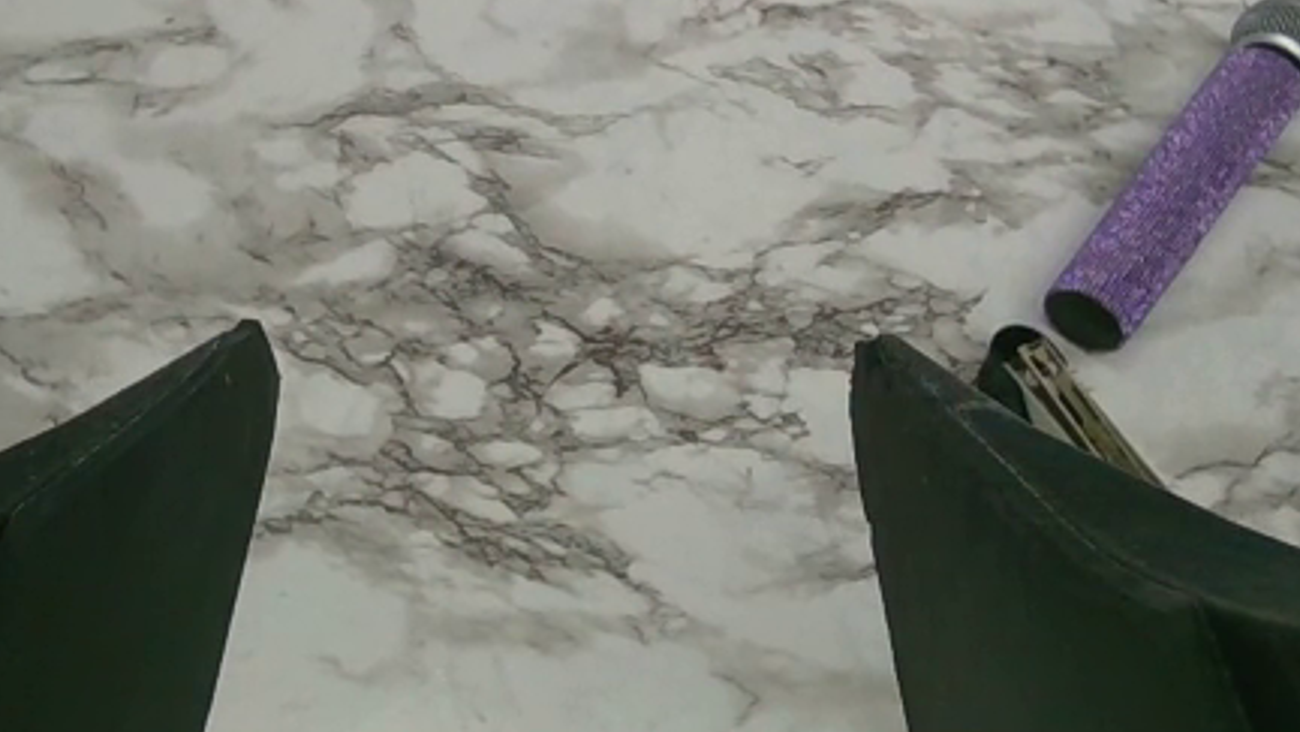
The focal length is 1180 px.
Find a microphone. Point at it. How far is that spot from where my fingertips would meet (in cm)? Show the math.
Where the fingertips would meet: pixel (559, 362), depth ≈ 14.9 cm
Microphone: pixel (1286, 40), depth ≈ 55.6 cm
Forward = object depth - fingertip depth = 55.6 - 14.9 = 40.7 cm
Right of the fingertips ≈ 32.8 cm
Down from the fingertips ≈ -10.1 cm
Distance = √(forward² + right² + down²) = √(40.7² + 32.8² + (-10.1)²) = 53.2 cm
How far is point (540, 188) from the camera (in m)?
0.516
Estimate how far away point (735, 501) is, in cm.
43.9
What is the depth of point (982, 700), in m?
0.097
